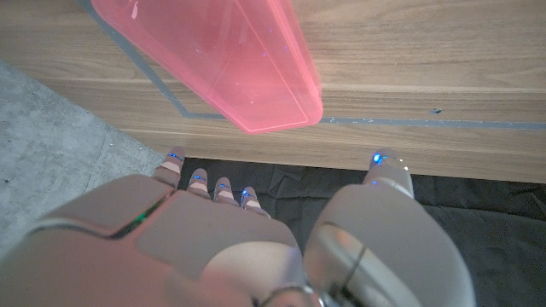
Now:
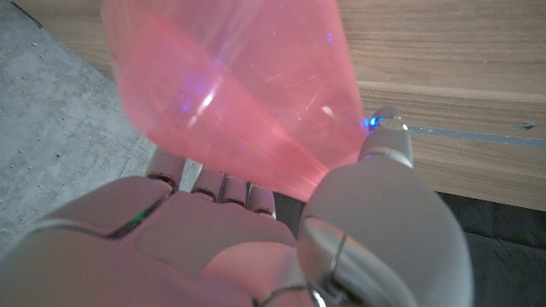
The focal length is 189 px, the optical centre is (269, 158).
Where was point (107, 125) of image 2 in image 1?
[63, 143]
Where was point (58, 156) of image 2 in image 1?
[7, 181]
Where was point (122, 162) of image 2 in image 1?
[84, 180]
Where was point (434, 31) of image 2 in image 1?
[354, 41]
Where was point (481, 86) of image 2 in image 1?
[398, 82]
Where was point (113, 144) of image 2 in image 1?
[72, 162]
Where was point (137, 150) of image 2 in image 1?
[100, 166]
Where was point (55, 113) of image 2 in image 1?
[0, 136]
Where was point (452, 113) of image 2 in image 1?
[384, 105]
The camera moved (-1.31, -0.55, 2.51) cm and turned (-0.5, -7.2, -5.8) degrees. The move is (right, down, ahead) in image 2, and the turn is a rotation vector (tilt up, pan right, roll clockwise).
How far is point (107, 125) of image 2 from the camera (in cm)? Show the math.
Match in image 1: (63, 143)
Lens distortion: small
With the camera's turn undone = (63, 143) rotated by (0.5, 7.2, 5.8) degrees = (111, 126)
Parallax in x = 111 - 107 = 4 px, too small to triangulate
Depth by eye ≈ 39.2 cm
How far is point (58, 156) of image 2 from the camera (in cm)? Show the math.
Match in image 1: (7, 181)
Lens distortion: small
With the camera's turn undone = (7, 181) rotated by (0.5, 7.2, 5.8) degrees = (66, 154)
Parallax in x = 66 - 58 = 8 px, too small to triangulate
Depth by eye ≈ 32.1 cm
